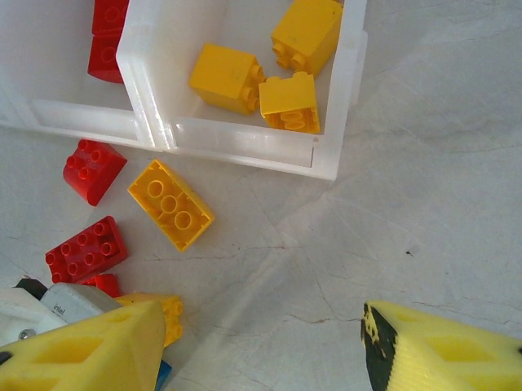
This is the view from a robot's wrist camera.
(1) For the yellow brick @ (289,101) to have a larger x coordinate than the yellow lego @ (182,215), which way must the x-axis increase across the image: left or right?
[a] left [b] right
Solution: [b]
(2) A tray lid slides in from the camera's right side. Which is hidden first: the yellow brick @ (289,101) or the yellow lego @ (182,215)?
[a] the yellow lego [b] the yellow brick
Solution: [b]
